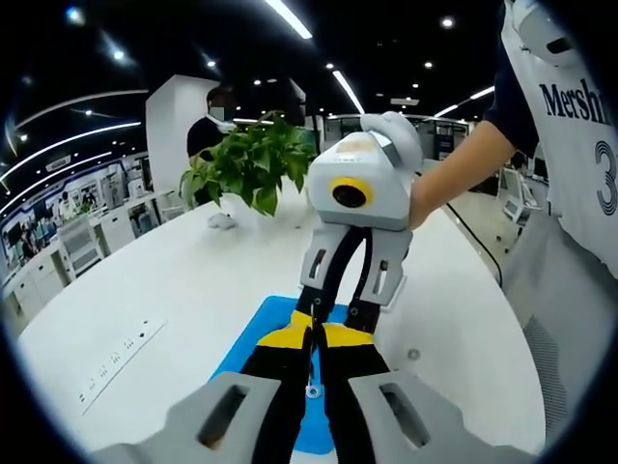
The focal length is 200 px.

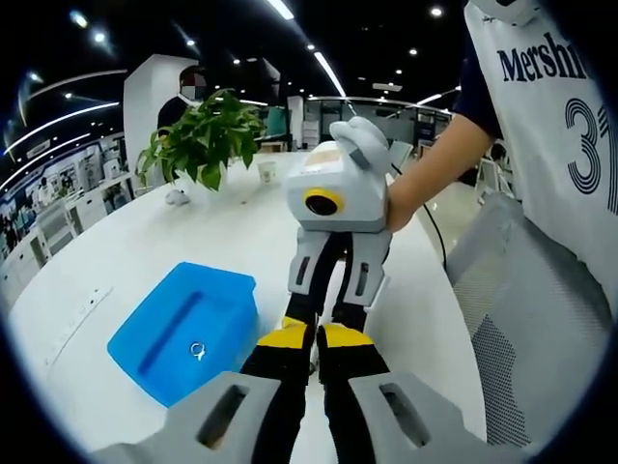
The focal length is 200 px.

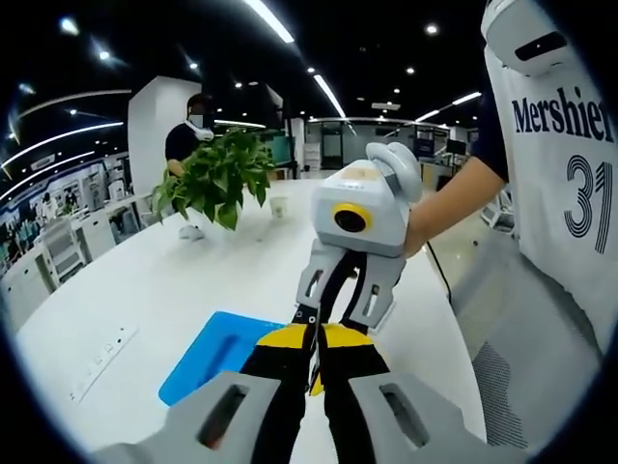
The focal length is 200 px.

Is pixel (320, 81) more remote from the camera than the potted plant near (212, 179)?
Yes
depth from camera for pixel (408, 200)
14.5 cm
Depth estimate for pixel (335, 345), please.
8.5 cm
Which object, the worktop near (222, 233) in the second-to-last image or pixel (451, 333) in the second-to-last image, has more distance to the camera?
The worktop near (222, 233) in the second-to-last image
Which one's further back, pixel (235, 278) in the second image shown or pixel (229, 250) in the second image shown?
Pixel (229, 250) in the second image shown
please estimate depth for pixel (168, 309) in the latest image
32.1 cm
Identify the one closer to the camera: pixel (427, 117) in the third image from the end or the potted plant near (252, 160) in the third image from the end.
The potted plant near (252, 160) in the third image from the end
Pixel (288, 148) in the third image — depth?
168.8 cm
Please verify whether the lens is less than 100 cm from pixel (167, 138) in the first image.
No
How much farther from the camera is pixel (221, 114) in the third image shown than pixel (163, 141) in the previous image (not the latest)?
375.6 cm
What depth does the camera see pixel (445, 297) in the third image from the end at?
27.0 cm
